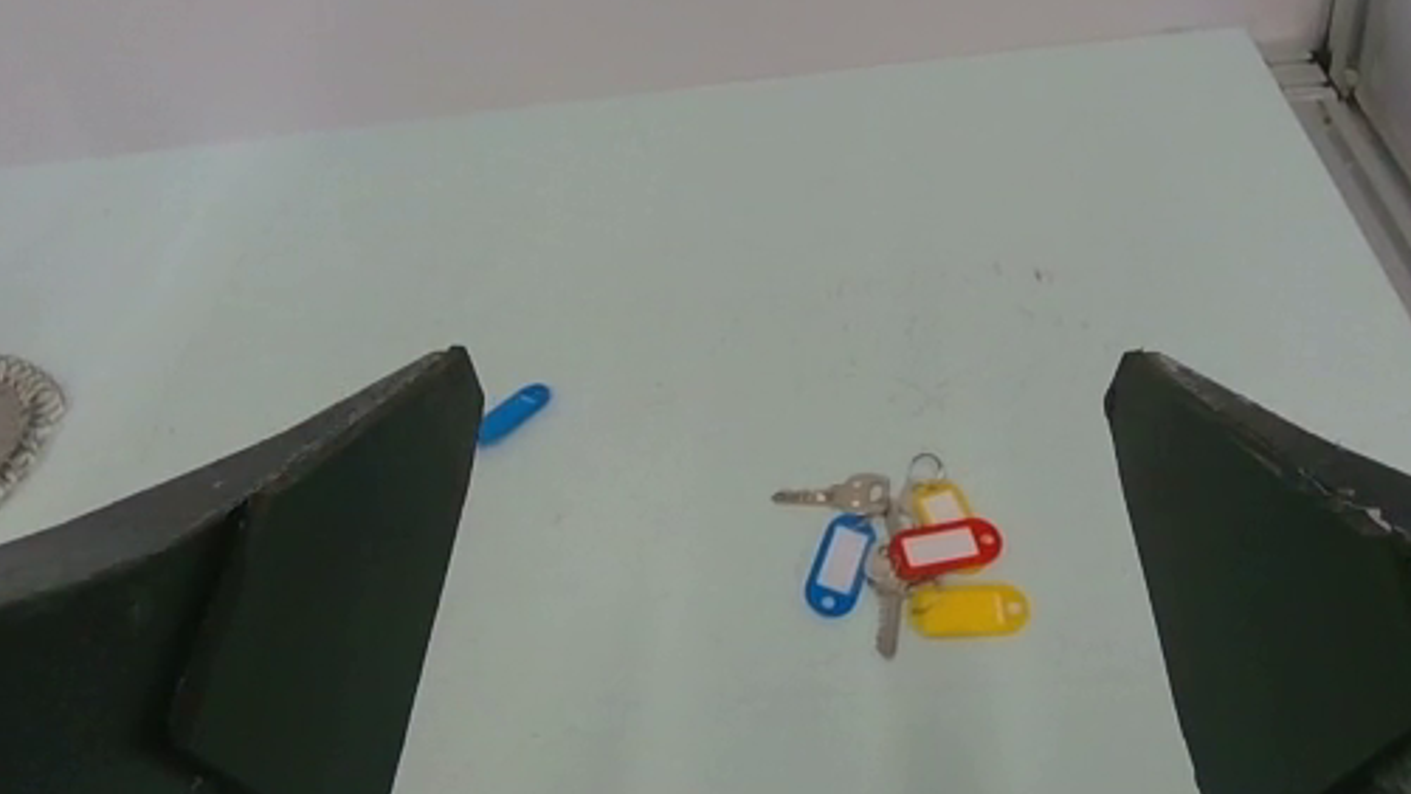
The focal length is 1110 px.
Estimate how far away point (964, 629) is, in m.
0.438
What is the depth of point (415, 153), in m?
0.770
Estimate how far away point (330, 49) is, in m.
0.772
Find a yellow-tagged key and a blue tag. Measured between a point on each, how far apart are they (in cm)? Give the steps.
Yellow-tagged key: pixel (961, 609), depth ≈ 44.3 cm
Blue tag: pixel (835, 581), depth ≈ 46.2 cm
Gap in the image plane ≈ 5.1 cm
Depth gap = 46.2 - 44.3 = 1.9 cm
Distance = √(gap in the image plane² + depth gap²) = √(5.1² + 1.9²) = 5.4 cm
